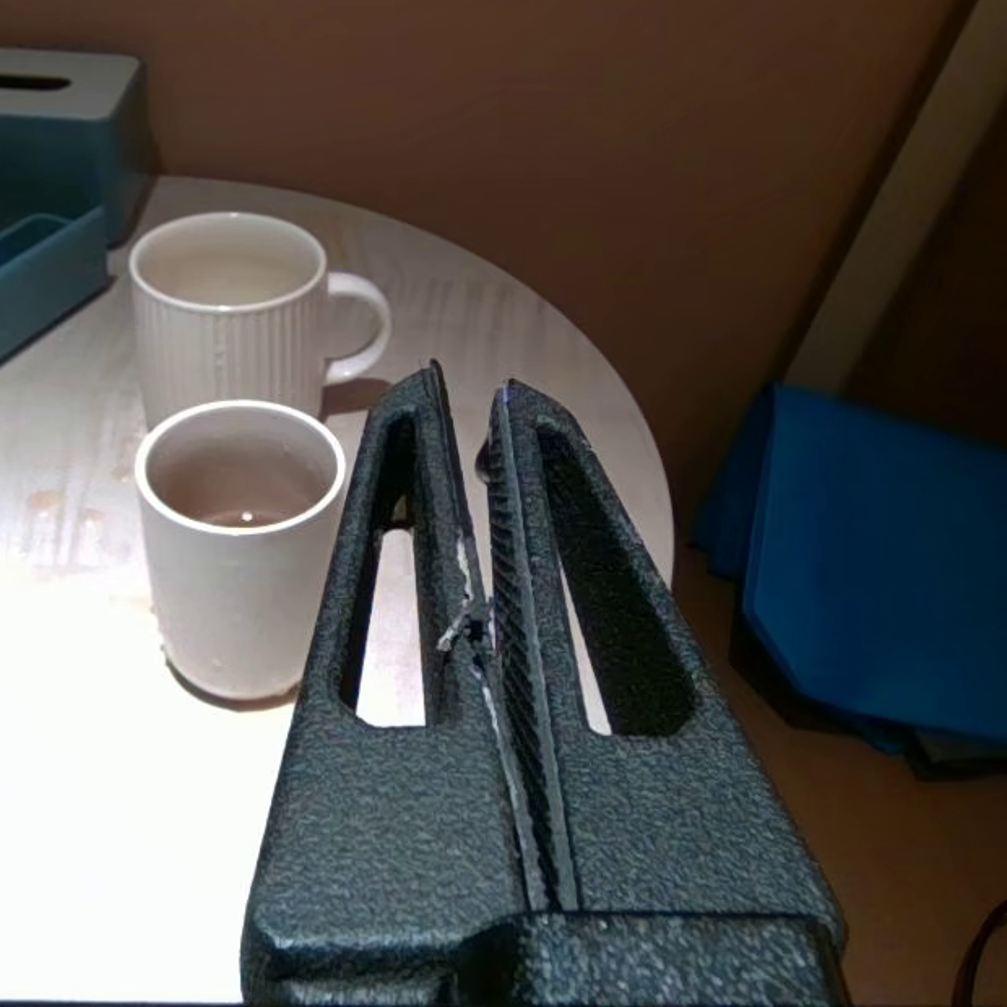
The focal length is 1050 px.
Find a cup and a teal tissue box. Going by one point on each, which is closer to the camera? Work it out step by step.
Cup: at (239, 458), depth ≈ 40.0 cm
Teal tissue box: at (0, 130), depth ≈ 63.1 cm
Depths: 40.0 < 63.1
Closer to the camera: cup
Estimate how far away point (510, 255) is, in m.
0.851
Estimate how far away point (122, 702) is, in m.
0.415
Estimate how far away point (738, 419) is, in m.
0.982
